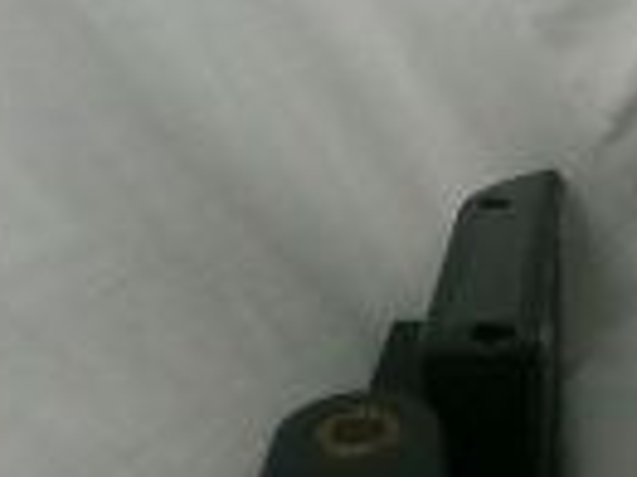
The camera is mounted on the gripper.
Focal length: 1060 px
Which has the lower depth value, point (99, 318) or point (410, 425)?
point (410, 425)
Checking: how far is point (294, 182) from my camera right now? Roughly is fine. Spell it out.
seven inches
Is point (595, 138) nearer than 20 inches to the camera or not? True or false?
true
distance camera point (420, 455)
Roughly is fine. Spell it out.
three inches
